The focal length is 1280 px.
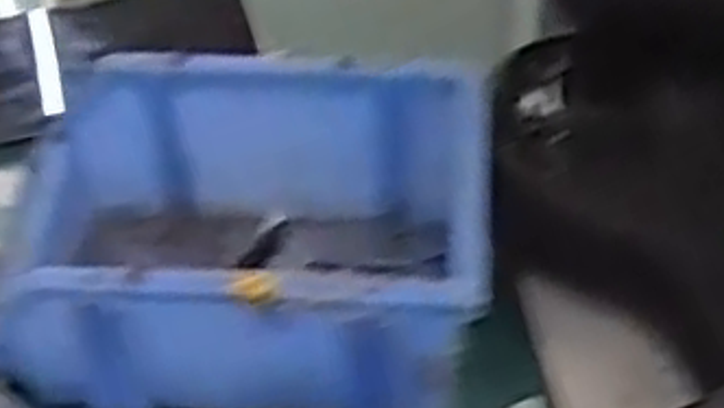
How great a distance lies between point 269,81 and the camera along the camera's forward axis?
47.6 cm

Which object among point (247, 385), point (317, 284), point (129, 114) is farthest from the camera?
point (129, 114)

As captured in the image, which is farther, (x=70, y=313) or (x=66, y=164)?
(x=66, y=164)

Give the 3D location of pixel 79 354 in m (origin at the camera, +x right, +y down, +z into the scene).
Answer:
(-0.095, 0.050, 0.422)

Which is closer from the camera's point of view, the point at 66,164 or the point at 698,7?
the point at 698,7

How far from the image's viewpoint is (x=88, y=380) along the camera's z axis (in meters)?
0.434

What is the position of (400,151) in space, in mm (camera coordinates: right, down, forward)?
(14, -20, 495)

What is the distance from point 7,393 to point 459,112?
195 mm

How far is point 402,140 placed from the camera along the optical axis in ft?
1.613

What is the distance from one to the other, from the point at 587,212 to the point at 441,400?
81mm

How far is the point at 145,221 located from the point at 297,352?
0.131 m

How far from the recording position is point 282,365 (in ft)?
1.390

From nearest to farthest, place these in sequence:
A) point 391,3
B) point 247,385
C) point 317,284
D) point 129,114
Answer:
point 317,284 < point 247,385 < point 129,114 < point 391,3

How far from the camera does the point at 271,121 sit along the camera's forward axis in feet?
1.598

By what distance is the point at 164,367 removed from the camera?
42.7 cm

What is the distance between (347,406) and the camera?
443 millimetres

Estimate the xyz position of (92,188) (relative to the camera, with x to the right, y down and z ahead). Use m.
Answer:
(-0.109, -0.006, 0.511)

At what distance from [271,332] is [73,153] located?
140 mm

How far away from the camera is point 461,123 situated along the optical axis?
0.483 metres

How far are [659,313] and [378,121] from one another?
123 mm

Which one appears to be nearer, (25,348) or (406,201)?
(25,348)

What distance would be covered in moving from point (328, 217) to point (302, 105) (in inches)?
2.22

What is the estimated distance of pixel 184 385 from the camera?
43.5 cm
